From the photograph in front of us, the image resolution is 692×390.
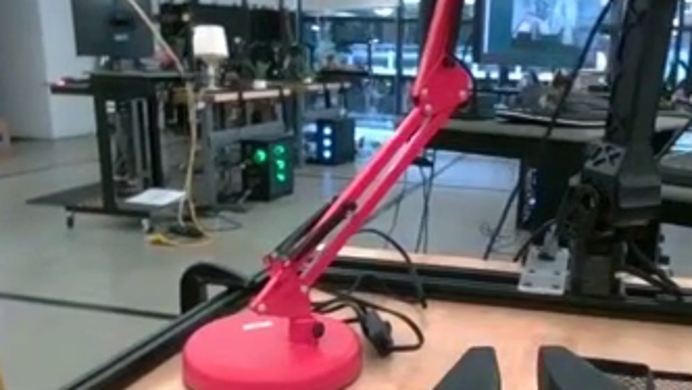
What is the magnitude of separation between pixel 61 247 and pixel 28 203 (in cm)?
118.0

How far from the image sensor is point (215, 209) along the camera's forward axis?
15.203 feet

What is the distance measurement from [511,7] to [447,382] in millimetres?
1331

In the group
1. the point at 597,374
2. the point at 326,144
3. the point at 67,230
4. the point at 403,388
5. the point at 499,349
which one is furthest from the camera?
the point at 326,144

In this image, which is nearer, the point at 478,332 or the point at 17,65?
the point at 478,332

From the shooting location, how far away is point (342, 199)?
0.561 m

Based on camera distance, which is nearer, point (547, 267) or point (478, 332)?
point (478, 332)

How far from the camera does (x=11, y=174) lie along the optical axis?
18.669 ft

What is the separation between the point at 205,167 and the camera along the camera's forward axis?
4.414 metres

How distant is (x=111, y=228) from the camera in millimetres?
4298

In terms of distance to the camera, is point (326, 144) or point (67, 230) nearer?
point (67, 230)

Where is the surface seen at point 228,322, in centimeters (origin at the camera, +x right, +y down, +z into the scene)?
(-9.8, 10.9, 59.0)

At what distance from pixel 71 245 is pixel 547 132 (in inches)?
132.21

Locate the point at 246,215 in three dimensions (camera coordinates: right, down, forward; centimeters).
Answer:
(-62.9, 14.5, 460.1)

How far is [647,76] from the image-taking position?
62.8cm

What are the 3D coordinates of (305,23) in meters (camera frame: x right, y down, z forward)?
(-0.280, -1.287, 5.349)

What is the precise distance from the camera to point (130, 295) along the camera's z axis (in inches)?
122.60

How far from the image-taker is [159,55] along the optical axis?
4298mm

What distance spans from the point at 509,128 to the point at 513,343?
721mm

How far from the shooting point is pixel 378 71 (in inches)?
204.90

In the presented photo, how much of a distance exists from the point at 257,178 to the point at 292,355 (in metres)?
4.407

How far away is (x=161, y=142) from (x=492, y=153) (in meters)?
3.430

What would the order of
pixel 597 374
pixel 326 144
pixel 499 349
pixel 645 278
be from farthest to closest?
pixel 326 144
pixel 645 278
pixel 499 349
pixel 597 374
